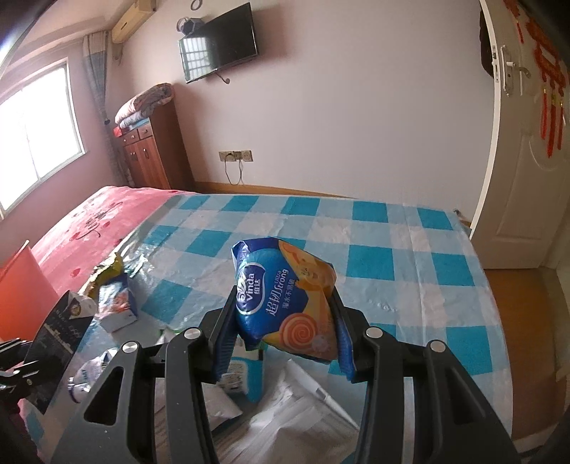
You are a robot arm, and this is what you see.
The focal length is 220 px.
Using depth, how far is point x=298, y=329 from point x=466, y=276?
24.7 centimetres.
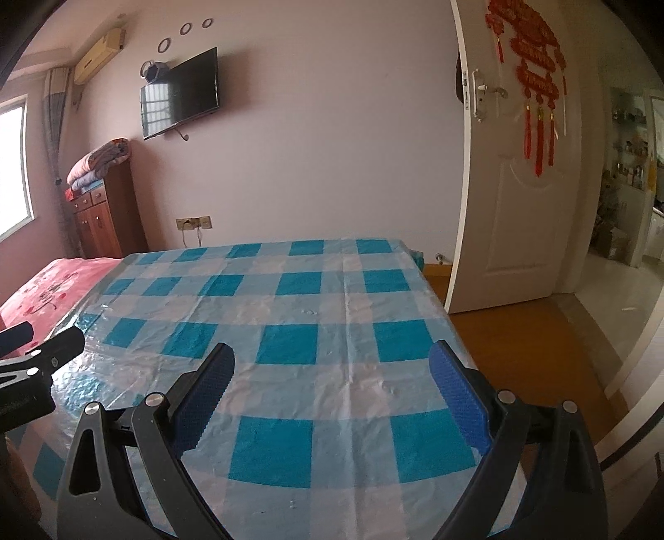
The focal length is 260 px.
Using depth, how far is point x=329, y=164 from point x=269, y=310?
119.3 centimetres.
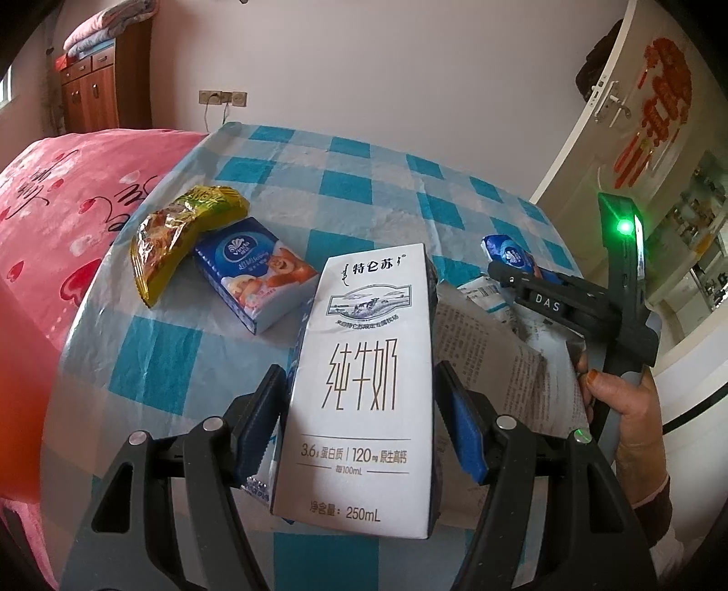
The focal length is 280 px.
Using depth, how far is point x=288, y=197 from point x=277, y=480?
23.7 centimetres.
